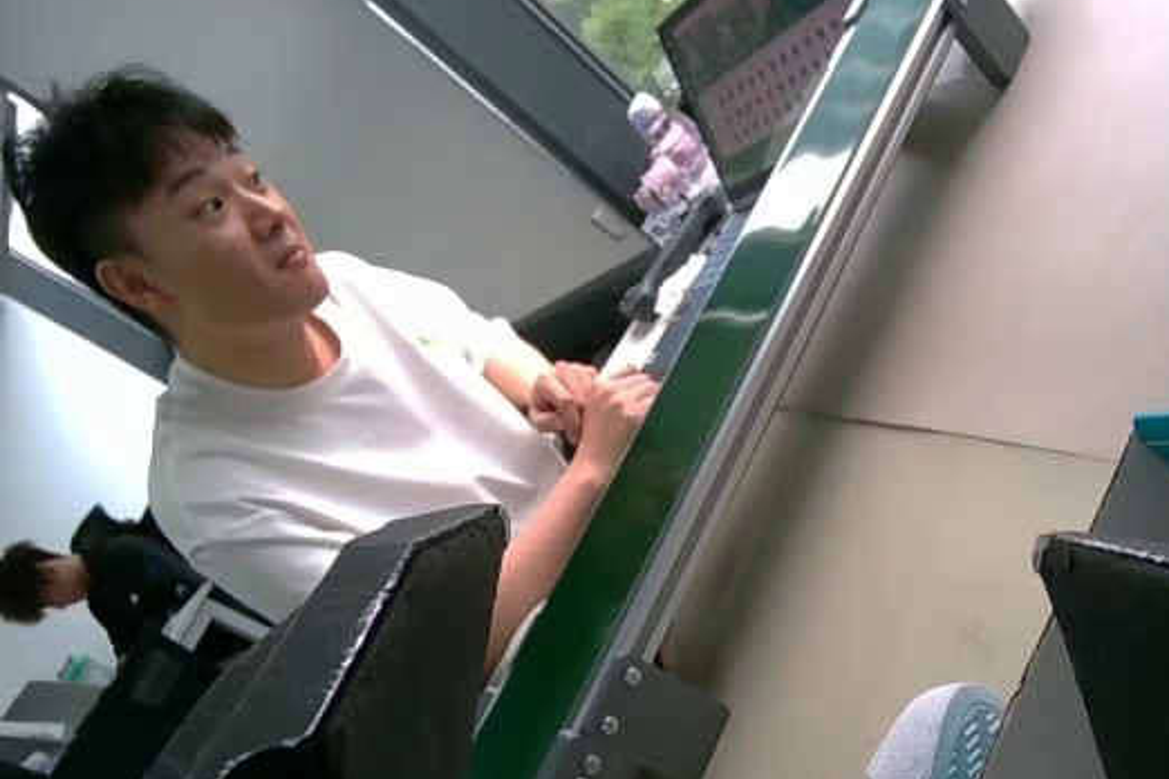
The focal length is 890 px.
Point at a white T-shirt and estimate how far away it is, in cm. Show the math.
Position in the image: (265, 477)
Edge pixels: (151, 490), (480, 372)
Size in the image = sqrt((480 - 151)^2 + (490 - 372)^2) = 350 px
Real size: about 33.7 cm
Depth = focal length * real size / size in the image = 890 * 33.7 / 350 = 85.7 cm
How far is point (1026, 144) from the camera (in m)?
0.48
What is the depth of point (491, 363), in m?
0.99
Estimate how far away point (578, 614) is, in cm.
40.8
